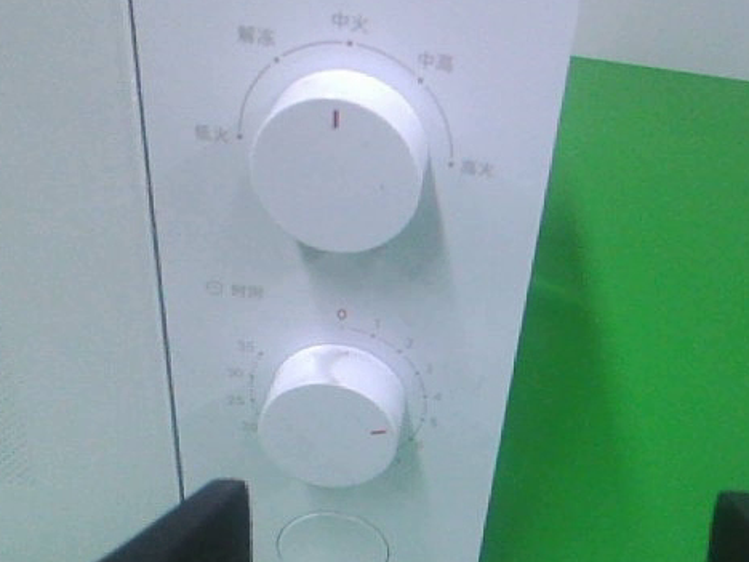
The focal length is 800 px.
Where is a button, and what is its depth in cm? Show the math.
Location: (333, 549)
Edges: (277, 547), (387, 554)
Span in the image = √((387 − 277)² + (554 − 547)²) = 110 px
Actual span ≈ 3.5 cm
Distance from the camera = focal length × actual span / span in the image = 800 × 3.5 / 110 = 25.5 cm
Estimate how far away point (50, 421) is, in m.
0.229
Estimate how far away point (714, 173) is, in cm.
71.5
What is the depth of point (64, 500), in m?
0.245
